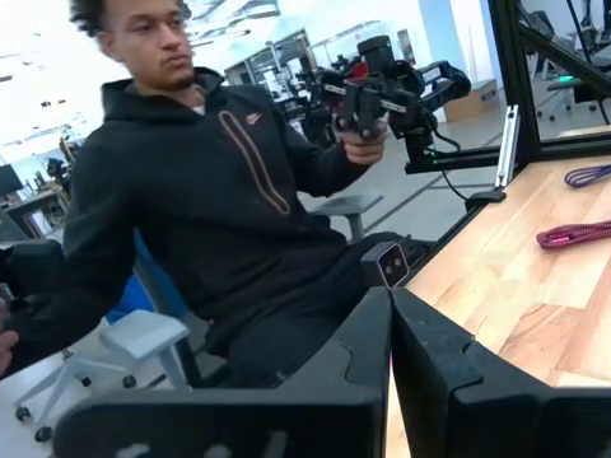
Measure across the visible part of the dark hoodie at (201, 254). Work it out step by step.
True size ≈ 32.3 cm
Endpoints: (71, 205), (296, 291)
Size in the image = √((296 - 71)² + (291 - 205)²) = 241 px
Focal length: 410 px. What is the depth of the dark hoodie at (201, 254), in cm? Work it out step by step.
Depth = focal length × true size / size in the image = 410 × 32.3 / 241 = 55.0 cm
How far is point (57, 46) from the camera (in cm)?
329.6
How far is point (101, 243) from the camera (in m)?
0.54
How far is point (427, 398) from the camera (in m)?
0.07
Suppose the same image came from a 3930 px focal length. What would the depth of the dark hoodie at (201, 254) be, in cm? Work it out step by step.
Depth = focal length × true size / size in the image = 3930 × 32.3 / 241 = 526.7 cm
